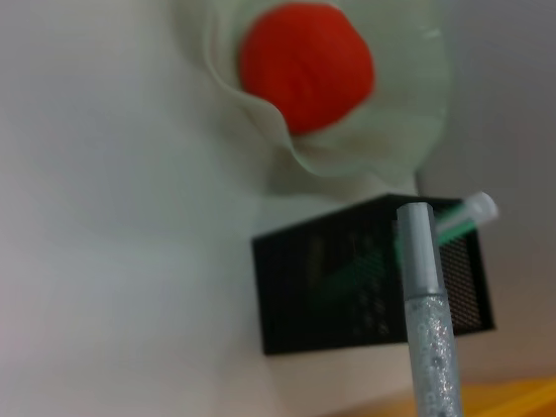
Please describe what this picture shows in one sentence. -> The picture shows a pale, wavy-rimmed bowl holding a rounded red object, a black mesh-sided container with a green and white stick-like item, a silver glittery tube in the foreground, and part of something yellow-orange at the lower right, against a pale surface.
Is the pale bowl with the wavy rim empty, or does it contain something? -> The bowl contains a rounded red object.
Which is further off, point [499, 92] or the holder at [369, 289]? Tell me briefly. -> Of point [499, 92] and the holder at [369, 289], the more remote from the camera is point [499, 92].
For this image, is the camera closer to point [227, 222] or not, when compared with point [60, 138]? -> No
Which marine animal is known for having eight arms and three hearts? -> The octopus
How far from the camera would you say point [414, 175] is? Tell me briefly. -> Point [414, 175] lies at roughly 487 millimeters from the camera.
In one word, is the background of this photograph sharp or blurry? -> Blurry
